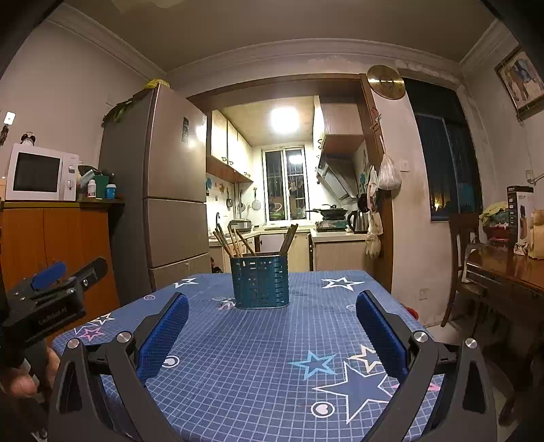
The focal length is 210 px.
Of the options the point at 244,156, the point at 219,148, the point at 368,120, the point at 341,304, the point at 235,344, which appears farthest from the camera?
the point at 244,156

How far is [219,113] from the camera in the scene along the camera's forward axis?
217.2 cm

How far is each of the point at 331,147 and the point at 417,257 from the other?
1.340 metres

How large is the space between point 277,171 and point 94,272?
3785 millimetres

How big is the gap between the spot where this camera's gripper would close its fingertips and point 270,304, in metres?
0.424

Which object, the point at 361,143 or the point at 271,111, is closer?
the point at 361,143

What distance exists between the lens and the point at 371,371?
0.228 metres

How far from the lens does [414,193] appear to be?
1275mm

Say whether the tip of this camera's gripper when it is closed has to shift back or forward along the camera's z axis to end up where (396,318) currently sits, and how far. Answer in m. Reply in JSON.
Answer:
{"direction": "back", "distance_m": 0.051}

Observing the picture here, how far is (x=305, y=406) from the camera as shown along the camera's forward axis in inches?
7.32

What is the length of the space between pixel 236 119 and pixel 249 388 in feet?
9.430

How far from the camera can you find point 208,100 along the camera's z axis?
1.568 meters

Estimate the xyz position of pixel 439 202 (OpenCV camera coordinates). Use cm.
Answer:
(137.1, -24.1, 129.0)

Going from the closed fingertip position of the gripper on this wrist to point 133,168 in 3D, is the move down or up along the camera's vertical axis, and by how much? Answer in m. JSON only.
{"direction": "up", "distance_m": 0.378}

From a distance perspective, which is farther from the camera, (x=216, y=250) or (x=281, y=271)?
(x=216, y=250)

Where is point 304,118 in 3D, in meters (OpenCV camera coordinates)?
(0.459, -1.555, 2.571)

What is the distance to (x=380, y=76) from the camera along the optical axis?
1.210 metres

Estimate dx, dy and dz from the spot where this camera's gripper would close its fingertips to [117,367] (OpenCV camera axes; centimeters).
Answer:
(-5.5, 1.1, -8.3)

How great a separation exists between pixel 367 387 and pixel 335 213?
7.134ft

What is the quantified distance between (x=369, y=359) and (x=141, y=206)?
1084 millimetres

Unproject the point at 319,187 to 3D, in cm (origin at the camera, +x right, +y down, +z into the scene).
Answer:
(83.2, -75.6, 350.5)

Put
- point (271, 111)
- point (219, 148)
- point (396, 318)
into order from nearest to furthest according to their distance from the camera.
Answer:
point (396, 318) < point (219, 148) < point (271, 111)

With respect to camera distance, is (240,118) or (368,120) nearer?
(368,120)

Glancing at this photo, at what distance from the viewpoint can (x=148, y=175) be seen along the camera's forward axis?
0.888 metres

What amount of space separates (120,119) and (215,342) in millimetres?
1440

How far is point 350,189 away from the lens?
7.201 ft

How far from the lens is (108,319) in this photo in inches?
15.73
